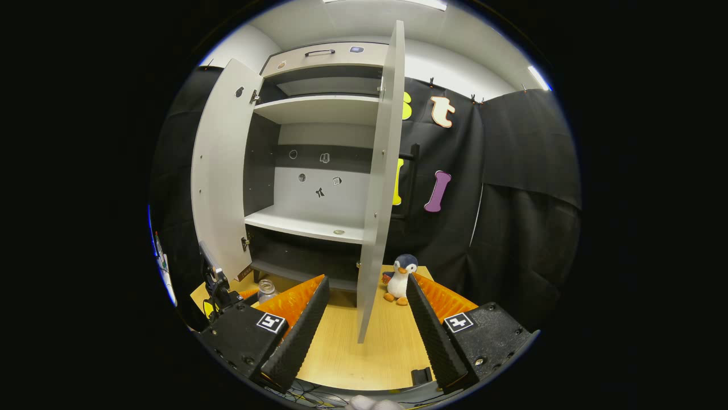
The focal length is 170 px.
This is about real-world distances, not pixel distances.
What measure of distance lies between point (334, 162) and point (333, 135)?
120mm

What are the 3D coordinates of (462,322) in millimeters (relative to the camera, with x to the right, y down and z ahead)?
(52, 63, 62)

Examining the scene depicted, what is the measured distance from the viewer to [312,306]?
0.10 meters

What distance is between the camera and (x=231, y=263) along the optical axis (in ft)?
1.39

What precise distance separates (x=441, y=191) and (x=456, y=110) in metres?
0.74

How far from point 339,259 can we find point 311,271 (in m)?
0.14

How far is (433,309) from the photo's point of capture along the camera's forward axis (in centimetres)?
8.9

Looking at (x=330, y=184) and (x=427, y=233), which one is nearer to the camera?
(x=330, y=184)

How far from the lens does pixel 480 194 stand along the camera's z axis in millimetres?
1003

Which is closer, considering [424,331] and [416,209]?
[424,331]

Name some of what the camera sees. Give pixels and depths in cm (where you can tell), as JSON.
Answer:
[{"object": "table", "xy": [364, 359]}, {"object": "bottle", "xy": [266, 289]}, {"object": "penguin plush", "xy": [401, 279], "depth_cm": 59.7}]

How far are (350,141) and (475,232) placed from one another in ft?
3.51

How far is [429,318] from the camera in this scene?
0.08m

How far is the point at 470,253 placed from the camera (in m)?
1.07

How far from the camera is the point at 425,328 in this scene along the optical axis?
84mm

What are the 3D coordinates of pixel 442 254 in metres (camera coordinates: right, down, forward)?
(0.573, 0.297, 1.152)

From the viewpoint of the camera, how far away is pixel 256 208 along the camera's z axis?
56.1cm

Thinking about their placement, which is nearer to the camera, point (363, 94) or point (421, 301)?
point (421, 301)
